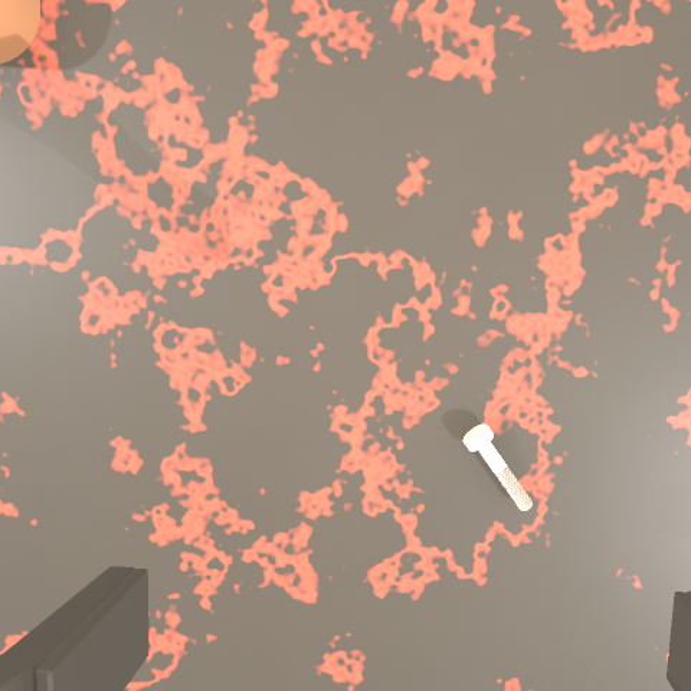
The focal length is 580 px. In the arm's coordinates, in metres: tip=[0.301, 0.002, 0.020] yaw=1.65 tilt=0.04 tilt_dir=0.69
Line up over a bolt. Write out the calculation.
Bolt: at (497, 464)
Where the gripper would land: (408, 433)
Offset right in the picture: about 0.034 m
Offset up in the picture: about -0.008 m
Picture right, in the arm's axes = (cos(yaw), sin(yaw)) = (cos(1.65), sin(1.65)) = (-0.079, 0.997)
Picture up, in the arm's axes = (-sin(yaw), cos(yaw)) = (-0.997, -0.079)
Move = offset right * picture right + offset up * picture up = 0.034 * (-0.079, 0.997) + (-0.008) * (-0.997, -0.079) = (0.005, 0.035) m
Target = tip + move = (0.301, 0.002) + (0.005, 0.035) = (0.306, 0.037) m
Distance to move = sqrt(0.005^2 + 0.035^2) = 0.035 m
Lined up before the move (within 0.02 m)? 0.035 >= 0.02, so no
